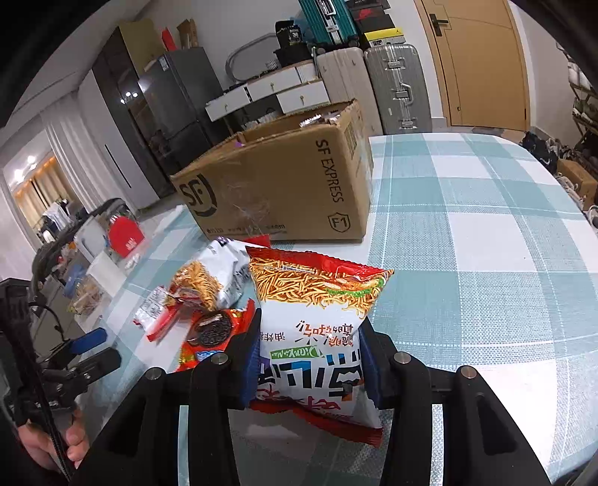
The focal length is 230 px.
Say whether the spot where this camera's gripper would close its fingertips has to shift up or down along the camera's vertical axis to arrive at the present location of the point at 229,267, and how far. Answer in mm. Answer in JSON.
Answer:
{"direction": "up", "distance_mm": 30}

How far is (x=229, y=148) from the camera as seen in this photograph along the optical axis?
290mm

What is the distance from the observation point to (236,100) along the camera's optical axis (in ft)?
4.313

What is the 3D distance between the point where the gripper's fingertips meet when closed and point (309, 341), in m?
0.038

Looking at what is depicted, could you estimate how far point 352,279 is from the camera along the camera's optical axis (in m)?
0.111

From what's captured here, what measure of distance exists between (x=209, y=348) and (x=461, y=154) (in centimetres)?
37.9

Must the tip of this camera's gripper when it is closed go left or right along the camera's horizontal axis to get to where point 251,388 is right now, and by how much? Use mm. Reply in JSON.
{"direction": "left", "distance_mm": 22}

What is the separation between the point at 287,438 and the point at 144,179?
303.8 cm

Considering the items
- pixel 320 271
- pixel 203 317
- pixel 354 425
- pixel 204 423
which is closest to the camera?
pixel 204 423

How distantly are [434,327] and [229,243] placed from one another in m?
0.162

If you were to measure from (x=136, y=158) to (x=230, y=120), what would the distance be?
139.8 cm

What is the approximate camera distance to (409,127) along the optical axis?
1.209m

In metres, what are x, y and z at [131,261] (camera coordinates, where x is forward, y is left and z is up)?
(0.578, 0.571, -0.007)

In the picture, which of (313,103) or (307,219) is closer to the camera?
(307,219)

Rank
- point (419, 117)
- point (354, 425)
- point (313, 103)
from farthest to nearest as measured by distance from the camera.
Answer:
point (313, 103) > point (419, 117) > point (354, 425)

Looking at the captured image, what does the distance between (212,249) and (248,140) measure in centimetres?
21.6

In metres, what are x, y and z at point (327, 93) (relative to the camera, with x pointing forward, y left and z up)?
(1.206, -0.124, 1.082)

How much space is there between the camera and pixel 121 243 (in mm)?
619

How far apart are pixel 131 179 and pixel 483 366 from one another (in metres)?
3.319

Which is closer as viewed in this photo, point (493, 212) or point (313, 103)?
point (493, 212)

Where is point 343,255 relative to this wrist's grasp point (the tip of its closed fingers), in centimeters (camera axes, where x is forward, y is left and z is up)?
(6.2, -2.8, 4.0)

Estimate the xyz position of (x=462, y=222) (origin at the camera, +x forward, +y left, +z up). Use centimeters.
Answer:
(17.1, -13.7, 3.3)

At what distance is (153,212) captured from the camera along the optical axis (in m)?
2.299

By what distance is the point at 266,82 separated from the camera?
120.9 cm

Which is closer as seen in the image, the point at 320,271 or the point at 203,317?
the point at 320,271

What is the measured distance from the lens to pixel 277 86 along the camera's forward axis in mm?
1225

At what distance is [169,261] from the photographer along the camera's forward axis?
29.2 centimetres
